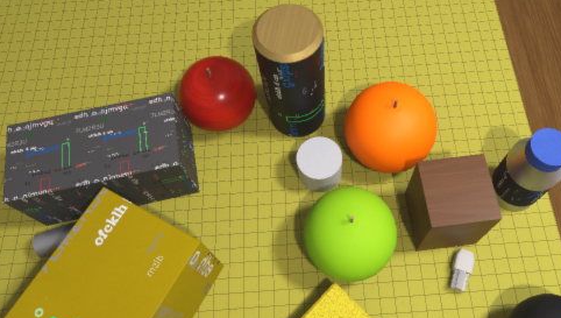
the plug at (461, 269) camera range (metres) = 0.41
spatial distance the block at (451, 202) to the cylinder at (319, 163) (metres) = 0.12
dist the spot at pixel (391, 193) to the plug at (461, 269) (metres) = 0.09
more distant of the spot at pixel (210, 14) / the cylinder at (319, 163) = spot at pixel (210, 14)
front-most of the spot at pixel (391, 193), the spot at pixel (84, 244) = spot at pixel (84, 244)
